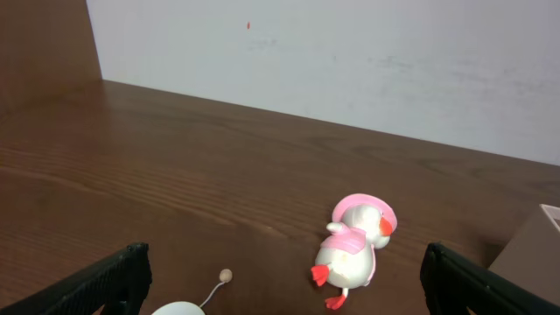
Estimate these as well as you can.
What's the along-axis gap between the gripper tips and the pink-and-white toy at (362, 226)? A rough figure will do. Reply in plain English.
Moving straight along its axis, the tool tip reaches the level of the pink-and-white toy after 157 millimetres.

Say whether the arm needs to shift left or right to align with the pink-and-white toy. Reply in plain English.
Relative to the end effector, the pink-and-white toy falls on the right.

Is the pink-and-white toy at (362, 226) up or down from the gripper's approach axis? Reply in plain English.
In the gripper's frame, the vertical direction toward the pink-and-white toy at (362, 226) is down.

